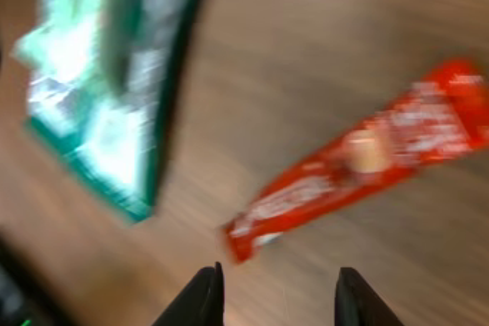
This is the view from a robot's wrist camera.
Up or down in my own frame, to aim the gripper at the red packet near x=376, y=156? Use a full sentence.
In the tool frame, pointing straight at the red packet near x=376, y=156 requires the gripper to move down.
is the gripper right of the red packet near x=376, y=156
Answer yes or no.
No.
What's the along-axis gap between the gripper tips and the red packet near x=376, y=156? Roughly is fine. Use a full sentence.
The approach-axis offset between the TCP and the red packet near x=376, y=156 is 0.10 metres.
